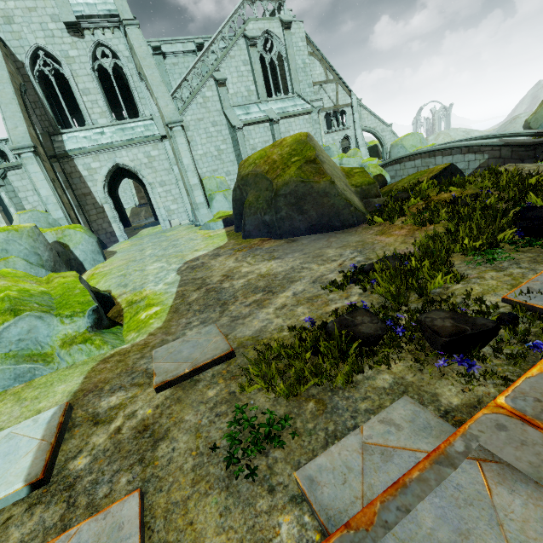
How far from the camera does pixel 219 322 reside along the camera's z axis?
4821 mm

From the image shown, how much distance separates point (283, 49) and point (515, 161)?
59.7ft

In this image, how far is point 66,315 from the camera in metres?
5.23

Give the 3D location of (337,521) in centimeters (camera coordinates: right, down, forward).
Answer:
(38, 144, 157)

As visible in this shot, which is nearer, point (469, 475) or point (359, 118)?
point (469, 475)

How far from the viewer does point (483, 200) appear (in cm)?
615

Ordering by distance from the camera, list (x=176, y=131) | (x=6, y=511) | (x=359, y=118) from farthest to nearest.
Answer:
(x=359, y=118) > (x=176, y=131) > (x=6, y=511)

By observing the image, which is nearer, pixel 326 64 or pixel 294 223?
pixel 294 223

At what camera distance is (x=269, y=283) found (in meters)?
6.06

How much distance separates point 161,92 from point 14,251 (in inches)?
438

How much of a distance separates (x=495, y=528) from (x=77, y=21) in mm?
23975

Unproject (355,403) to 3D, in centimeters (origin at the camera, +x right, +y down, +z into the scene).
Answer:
(76, 120, 249)

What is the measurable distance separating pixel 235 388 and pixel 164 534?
130 cm

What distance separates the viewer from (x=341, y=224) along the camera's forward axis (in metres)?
8.66

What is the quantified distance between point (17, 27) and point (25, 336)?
19966 millimetres

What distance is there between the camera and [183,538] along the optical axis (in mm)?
1834

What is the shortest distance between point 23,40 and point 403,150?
28.7m

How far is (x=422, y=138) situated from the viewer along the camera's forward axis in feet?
85.5

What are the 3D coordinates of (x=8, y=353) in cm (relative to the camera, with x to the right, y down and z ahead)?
(-449, 140, 465)

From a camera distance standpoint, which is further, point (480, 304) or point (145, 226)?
point (145, 226)

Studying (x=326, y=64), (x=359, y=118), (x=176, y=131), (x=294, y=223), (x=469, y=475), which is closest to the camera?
(x=469, y=475)

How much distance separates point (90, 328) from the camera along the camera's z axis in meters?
5.31

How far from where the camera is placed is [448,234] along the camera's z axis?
5250 millimetres
